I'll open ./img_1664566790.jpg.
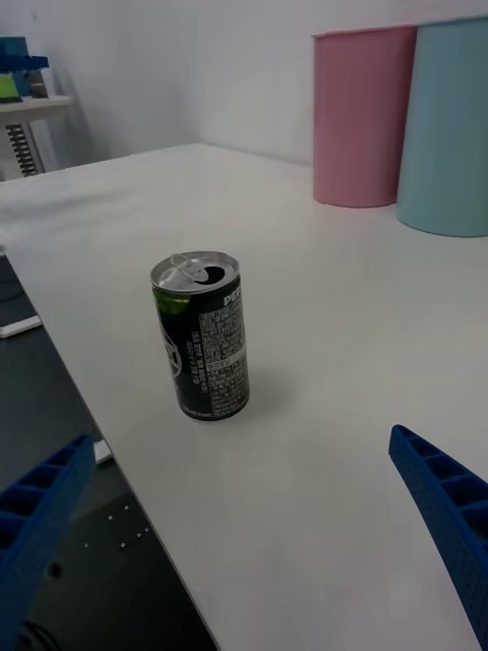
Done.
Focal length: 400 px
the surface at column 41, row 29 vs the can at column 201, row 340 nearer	the can at column 201, row 340
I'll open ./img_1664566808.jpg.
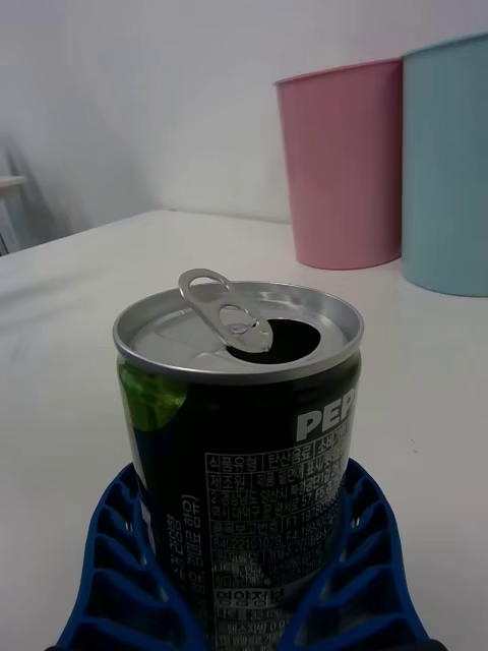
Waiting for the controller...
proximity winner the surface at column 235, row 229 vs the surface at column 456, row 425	the surface at column 456, row 425
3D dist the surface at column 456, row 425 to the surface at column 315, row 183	322 mm
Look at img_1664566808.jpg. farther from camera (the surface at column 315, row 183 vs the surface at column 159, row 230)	the surface at column 159, row 230
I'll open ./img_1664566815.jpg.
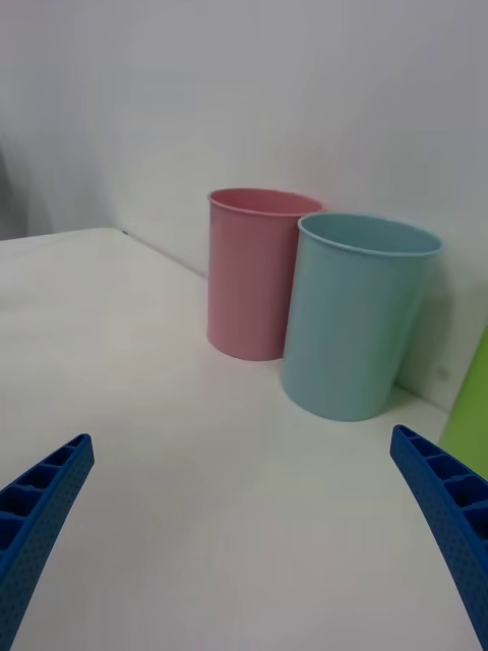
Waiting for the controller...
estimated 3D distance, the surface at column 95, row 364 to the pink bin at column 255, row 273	257 mm
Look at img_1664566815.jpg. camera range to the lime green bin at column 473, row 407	364 mm
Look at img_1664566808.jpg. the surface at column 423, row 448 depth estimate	238 mm
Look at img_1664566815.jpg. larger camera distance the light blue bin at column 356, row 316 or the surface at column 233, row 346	the surface at column 233, row 346
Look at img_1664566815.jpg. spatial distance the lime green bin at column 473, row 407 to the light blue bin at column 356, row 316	139 mm
